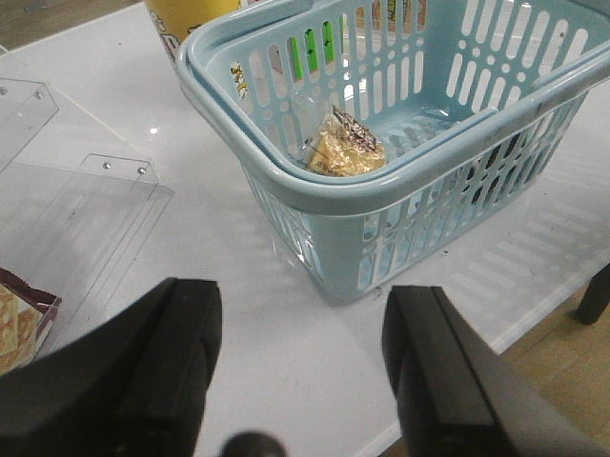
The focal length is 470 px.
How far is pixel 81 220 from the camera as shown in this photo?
51.0 cm

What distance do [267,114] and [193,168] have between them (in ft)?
0.458

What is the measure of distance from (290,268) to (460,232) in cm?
16.3

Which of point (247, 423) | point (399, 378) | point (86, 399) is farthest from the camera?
point (247, 423)

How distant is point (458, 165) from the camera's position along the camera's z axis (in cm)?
27.9

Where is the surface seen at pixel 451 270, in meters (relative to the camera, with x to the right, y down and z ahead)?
(0.132, 0.058, 0.427)

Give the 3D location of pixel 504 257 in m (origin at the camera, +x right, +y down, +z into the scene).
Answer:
(0.182, 0.046, 0.430)

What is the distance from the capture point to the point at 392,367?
10.7 centimetres

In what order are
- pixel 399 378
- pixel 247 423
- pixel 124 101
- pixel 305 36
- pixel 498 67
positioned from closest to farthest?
pixel 399 378 → pixel 247 423 → pixel 305 36 → pixel 498 67 → pixel 124 101

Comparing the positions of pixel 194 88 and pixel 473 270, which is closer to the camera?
pixel 194 88

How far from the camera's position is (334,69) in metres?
0.464

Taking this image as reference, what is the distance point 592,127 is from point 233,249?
41.8cm

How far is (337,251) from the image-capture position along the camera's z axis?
0.335 m

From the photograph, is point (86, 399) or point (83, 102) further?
point (83, 102)

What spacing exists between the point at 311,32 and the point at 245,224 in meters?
0.197

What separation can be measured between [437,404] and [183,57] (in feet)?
1.086

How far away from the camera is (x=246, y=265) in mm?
450

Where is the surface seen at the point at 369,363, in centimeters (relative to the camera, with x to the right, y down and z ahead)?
(5.2, 12.7, 38.0)

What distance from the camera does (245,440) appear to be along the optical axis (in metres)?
0.353

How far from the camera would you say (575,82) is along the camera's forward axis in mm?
296

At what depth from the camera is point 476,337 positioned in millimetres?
93

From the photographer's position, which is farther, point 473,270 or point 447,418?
point 473,270

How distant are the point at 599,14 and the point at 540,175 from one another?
14.7cm
